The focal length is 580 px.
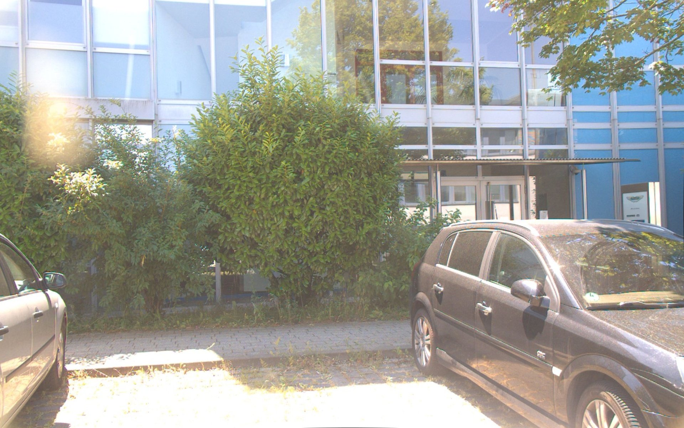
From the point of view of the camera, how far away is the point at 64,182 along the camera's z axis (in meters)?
7.13

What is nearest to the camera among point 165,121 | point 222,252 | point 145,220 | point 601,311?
point 601,311

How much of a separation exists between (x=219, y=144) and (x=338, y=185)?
5.90ft

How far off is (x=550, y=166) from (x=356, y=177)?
8086mm

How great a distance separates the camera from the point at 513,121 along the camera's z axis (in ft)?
44.7

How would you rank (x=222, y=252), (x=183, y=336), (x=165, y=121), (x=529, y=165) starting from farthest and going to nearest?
(x=529, y=165)
(x=165, y=121)
(x=222, y=252)
(x=183, y=336)

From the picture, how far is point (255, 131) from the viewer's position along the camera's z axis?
8580 mm

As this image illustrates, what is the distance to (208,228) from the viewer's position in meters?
7.67

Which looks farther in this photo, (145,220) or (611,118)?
(611,118)

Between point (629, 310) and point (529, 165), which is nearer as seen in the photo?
point (629, 310)

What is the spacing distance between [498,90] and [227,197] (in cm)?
1098

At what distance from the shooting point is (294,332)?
7726 millimetres

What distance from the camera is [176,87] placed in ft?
43.0

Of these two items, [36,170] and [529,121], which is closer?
[36,170]

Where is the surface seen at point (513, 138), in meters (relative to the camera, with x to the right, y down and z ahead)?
(4.41, -1.81, 15.30)

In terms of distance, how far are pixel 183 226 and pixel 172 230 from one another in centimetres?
19

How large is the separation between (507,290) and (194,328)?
15.9 feet

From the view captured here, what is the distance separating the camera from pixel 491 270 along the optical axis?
4.59 m

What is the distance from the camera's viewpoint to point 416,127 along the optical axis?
13109 mm

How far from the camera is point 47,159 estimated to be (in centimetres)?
751

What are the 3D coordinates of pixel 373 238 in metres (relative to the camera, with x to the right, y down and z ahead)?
(0.39, 0.40, 8.63)

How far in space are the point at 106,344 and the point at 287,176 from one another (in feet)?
9.99

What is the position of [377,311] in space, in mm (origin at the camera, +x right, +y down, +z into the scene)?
(442, 1438, 8637)
